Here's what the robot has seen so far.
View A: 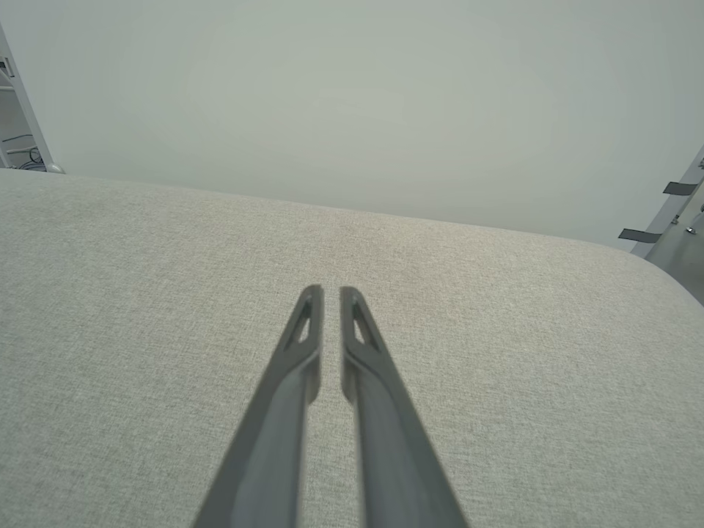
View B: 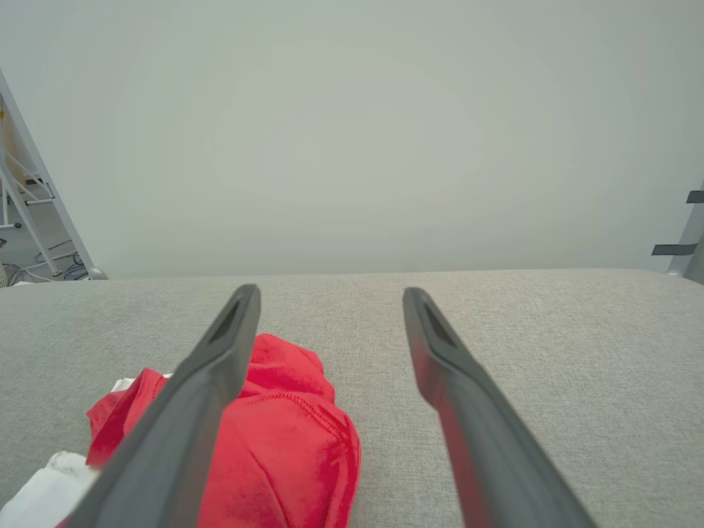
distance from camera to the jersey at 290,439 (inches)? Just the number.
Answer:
7.8
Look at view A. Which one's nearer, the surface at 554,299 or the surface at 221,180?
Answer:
surface at 554,299
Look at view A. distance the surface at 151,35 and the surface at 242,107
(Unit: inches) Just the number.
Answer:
7.0
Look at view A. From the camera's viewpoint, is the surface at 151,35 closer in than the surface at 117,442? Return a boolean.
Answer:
false
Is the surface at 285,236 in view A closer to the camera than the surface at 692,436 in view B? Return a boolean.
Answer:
false
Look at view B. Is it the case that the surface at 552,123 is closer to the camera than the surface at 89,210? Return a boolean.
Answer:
true
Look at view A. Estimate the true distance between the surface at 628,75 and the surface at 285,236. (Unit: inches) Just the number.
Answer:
20.6
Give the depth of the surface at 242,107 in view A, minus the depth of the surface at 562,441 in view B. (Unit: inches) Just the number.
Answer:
13.5
